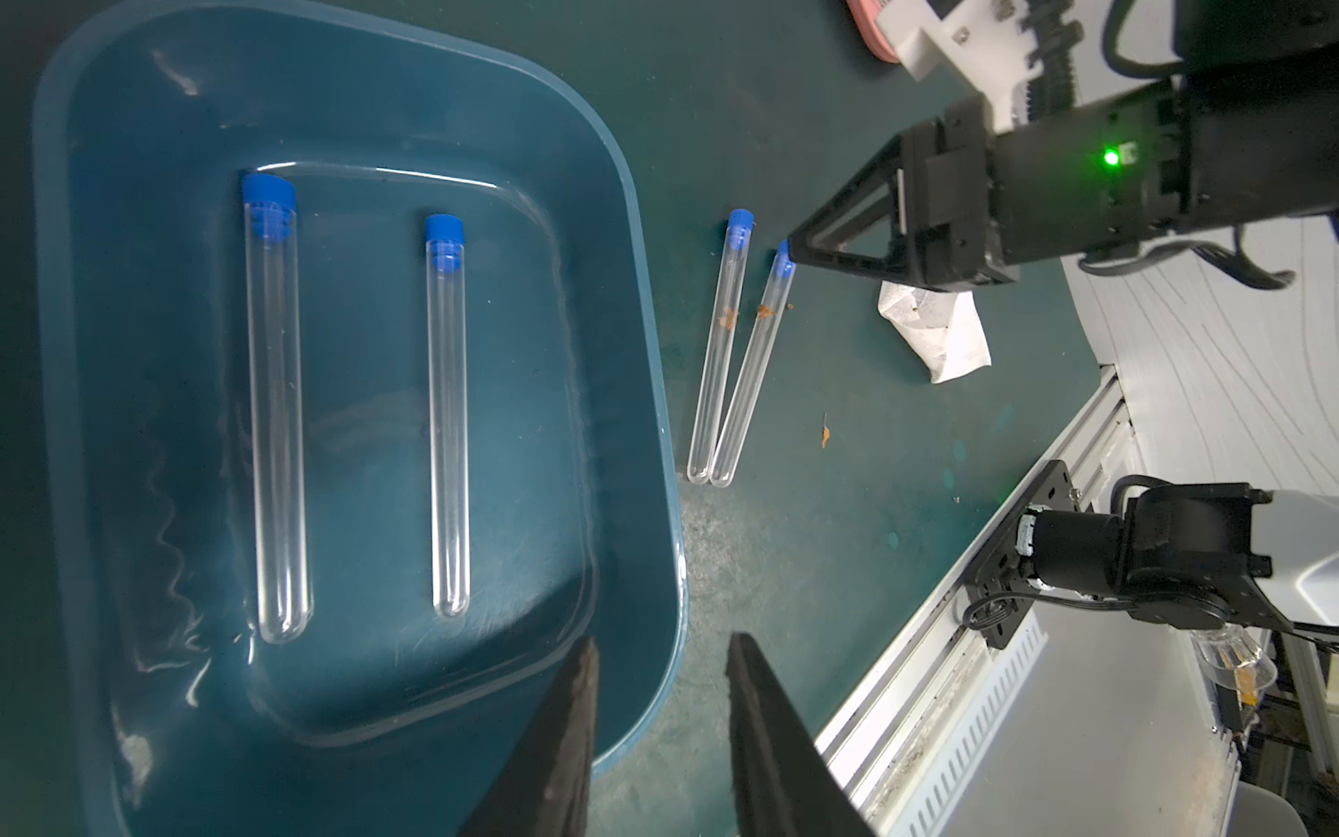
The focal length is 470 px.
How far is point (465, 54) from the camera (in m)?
0.163
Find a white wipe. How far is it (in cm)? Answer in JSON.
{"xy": [936, 321], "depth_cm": 34.6}
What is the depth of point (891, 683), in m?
0.328
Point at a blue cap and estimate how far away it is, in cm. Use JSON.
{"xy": [262, 187], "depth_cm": 17.3}
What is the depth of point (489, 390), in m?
0.215
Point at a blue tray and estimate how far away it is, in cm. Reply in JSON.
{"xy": [351, 730], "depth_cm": 17.7}
